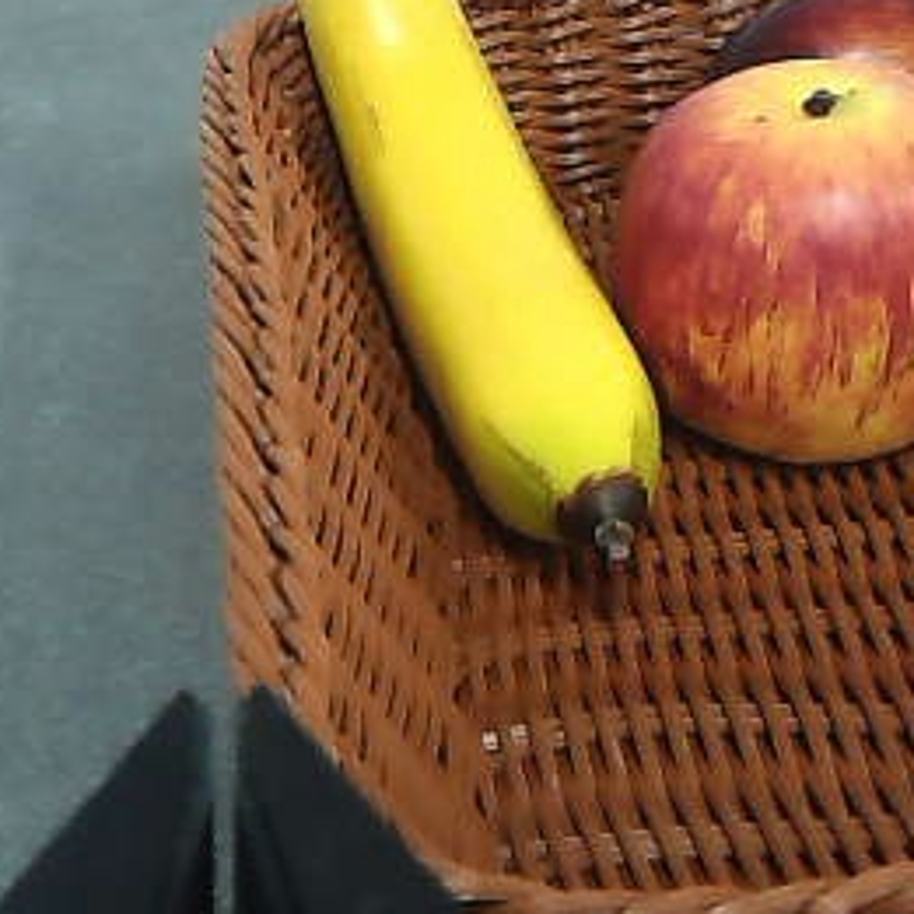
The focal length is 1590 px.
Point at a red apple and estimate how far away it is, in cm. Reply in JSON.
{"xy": [810, 257], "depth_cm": 27.7}
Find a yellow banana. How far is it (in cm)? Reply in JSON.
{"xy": [457, 201], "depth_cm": 32.2}
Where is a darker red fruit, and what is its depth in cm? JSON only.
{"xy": [877, 29], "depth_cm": 32.7}
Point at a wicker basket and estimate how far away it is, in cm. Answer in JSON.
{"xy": [831, 740], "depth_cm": 25.6}
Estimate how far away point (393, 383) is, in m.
0.325
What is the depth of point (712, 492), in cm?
30.9
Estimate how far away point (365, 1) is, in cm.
35.9
